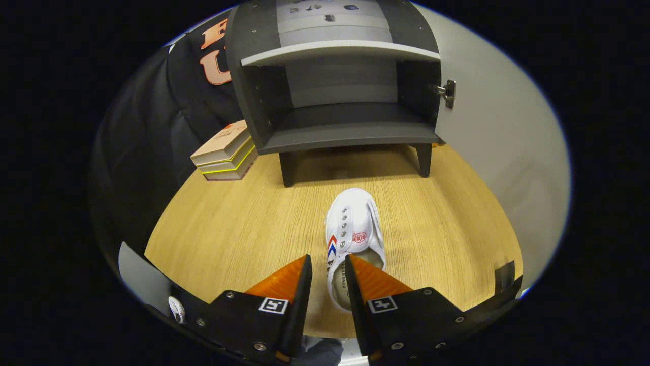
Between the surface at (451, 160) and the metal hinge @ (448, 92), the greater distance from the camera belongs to the surface at (451, 160).
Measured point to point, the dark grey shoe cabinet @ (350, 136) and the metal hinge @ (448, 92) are 19.7 cm apart.
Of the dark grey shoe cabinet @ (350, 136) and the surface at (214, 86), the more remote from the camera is the surface at (214, 86).
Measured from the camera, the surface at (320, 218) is 28.2 cm away.
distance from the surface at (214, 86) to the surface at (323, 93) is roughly 65.4 cm
